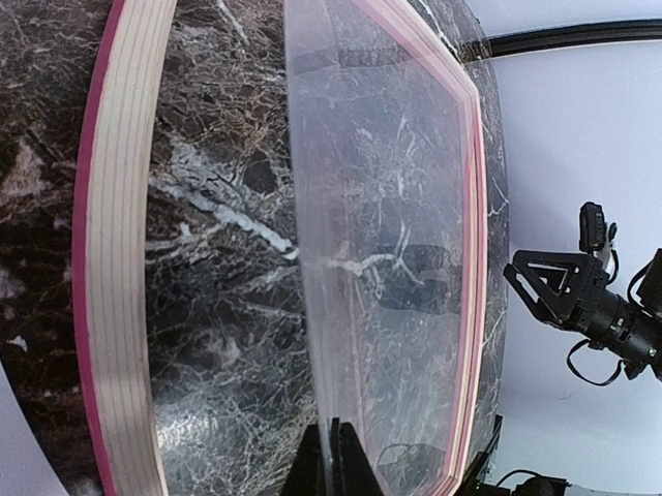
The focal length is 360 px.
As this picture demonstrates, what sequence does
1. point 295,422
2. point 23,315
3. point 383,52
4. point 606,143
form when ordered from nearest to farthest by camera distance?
point 23,315
point 295,422
point 383,52
point 606,143

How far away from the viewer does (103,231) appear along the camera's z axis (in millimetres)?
83

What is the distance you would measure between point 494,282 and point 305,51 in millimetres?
397

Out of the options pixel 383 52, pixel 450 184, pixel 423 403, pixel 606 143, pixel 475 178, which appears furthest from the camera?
pixel 606 143

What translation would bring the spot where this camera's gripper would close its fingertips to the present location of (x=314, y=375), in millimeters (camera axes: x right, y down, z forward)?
(-6, 3, 62)

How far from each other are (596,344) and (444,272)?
21.5cm

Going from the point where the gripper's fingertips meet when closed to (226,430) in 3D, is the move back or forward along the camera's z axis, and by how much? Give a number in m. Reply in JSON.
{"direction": "forward", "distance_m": 0.027}

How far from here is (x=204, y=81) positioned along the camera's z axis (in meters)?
0.112

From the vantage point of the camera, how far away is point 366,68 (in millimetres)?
192

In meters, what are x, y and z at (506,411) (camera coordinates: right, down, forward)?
(0.359, 0.317, 0.578)

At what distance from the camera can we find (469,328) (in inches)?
12.88

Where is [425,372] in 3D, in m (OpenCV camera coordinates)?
(0.081, 0.096, 0.258)

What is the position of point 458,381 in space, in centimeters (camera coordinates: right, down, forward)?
(13.8, 13.4, 32.4)

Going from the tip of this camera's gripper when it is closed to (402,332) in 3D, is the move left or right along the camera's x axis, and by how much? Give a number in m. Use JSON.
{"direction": "right", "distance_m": 0.051}

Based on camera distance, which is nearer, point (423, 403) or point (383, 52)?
point (383, 52)

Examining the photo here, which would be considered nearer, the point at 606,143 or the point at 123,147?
the point at 123,147

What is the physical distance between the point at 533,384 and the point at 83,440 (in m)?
0.687

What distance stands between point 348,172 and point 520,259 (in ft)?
0.755

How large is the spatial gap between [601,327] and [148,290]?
39.1cm

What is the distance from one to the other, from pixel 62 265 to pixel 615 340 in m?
0.433

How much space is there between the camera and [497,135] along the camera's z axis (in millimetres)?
467

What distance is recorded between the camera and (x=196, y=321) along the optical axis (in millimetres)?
112

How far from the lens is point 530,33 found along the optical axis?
0.504m

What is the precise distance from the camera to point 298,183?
150 mm

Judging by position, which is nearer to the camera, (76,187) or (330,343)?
(76,187)

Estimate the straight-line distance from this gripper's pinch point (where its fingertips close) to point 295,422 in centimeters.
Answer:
6.3

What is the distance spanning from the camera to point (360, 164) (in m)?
0.185
